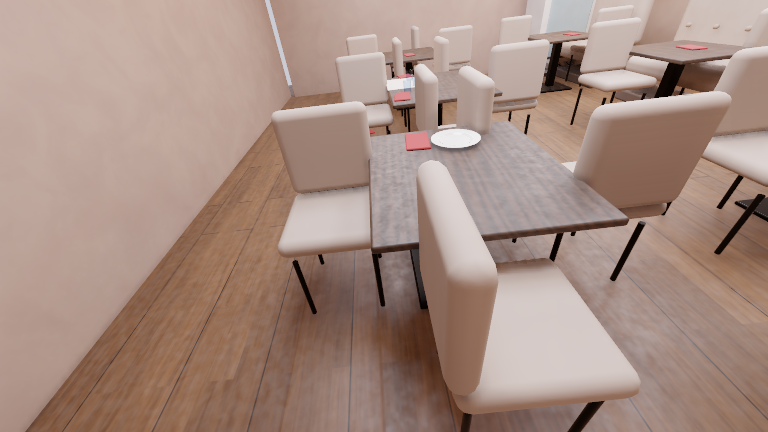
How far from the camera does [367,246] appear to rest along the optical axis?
1.30 m

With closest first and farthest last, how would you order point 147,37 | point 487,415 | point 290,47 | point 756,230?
point 487,415 → point 756,230 → point 147,37 → point 290,47

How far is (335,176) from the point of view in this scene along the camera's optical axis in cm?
154.9

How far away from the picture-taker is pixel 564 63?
201.89 inches

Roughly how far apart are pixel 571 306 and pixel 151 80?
3037 mm

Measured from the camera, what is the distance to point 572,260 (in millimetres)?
1761

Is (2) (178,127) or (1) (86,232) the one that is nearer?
(1) (86,232)

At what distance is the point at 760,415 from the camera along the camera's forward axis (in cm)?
107.8

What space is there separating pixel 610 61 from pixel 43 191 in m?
4.50

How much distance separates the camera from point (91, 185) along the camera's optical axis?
1708 millimetres

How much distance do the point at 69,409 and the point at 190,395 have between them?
22.20 inches

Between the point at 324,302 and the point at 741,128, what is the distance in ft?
8.29

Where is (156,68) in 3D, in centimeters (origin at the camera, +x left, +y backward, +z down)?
(180.7, -233.2, -117.2)

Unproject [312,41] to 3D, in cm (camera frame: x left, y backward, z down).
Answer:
(131.4, -539.6, -320.8)

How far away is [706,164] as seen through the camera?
2447 millimetres

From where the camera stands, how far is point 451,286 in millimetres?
506

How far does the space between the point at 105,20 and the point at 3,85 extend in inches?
35.02

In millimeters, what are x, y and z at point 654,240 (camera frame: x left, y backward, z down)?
(-1680, -1823, 152)

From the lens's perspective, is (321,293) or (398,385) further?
(321,293)

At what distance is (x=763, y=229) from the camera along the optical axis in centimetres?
180.5

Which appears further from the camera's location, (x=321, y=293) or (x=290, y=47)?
(x=290, y=47)

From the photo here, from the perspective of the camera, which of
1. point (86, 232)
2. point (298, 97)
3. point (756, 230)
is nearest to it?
point (86, 232)

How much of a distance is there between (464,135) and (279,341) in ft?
4.84
